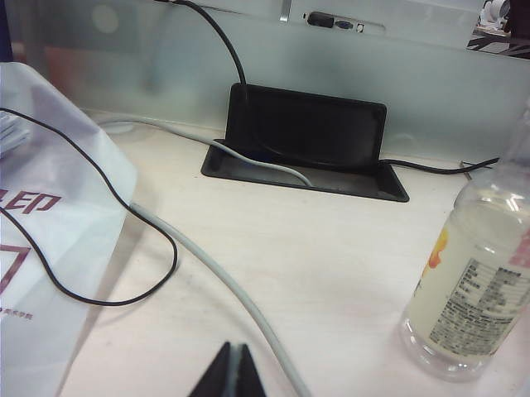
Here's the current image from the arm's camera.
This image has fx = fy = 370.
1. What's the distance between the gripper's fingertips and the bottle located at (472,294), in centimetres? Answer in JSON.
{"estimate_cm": 18.5}
